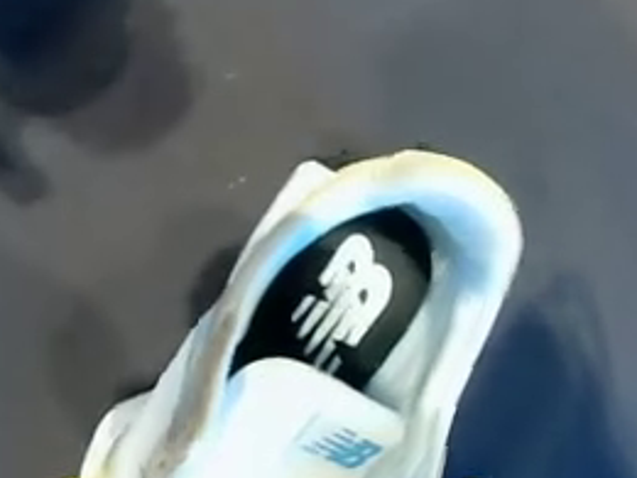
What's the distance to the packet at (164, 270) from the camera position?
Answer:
No packet in view, so I can't say.
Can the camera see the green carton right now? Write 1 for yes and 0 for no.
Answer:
0
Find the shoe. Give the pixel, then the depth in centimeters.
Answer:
(278, 427), 15 centimetres
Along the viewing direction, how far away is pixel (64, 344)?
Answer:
22 centimetres
